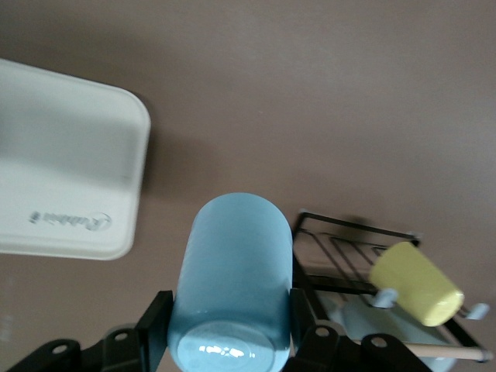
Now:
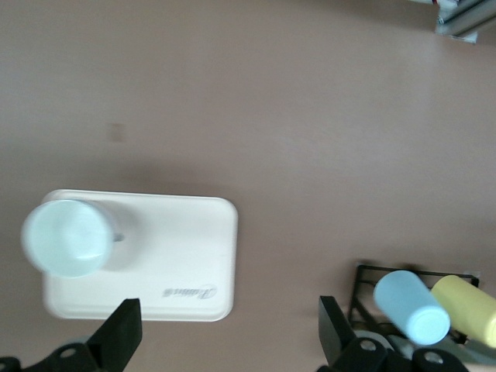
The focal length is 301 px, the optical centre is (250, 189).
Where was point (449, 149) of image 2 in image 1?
[448, 89]
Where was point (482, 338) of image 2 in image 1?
[421, 316]
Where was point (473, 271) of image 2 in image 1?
[417, 232]
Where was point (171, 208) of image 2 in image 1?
[40, 93]
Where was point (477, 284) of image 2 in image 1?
[415, 246]
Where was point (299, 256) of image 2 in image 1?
[232, 193]
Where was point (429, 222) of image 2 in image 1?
[394, 174]
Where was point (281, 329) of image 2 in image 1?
hidden
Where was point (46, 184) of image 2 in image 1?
out of view
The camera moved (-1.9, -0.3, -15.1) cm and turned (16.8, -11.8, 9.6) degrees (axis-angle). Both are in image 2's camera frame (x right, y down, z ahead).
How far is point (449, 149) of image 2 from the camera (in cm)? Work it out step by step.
Same point in image 1: (448, 89)
Lens distortion: small
Without the rotation = (448, 89) rotated by (-16.8, 11.8, -9.6) degrees = (516, 133)
Disparity in x = 516 - 449 = 67 px
Pixels from centre = 516 - 250 = 266 px
Depth = (focal length × move right - pixels from centre × move ahead) / disparity = (301 × (-1.9) - 266 × (-15.1)) / 67 = (-571.9 - (-4016.6)) / 67 = 3444.7 / 67 = 51.4 cm
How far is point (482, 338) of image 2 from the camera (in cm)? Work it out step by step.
Same point in image 1: (421, 316)
Lens distortion: small
Without the rotation = (421, 316) rotated by (-16.8, 11.8, -9.6) degrees = (602, 426)
Disparity in x = 602 - 482 = 120 px
Pixels from centre = 602 - 250 = 352 px
Depth = (focal length × move right - pixels from centre × move ahead) / disparity = (301 × (-1.9) - 352 × (-15.1)) / 120 = (-571.9 - (-5315.2)) / 120 = 4743.3 / 120 = 39.5 cm
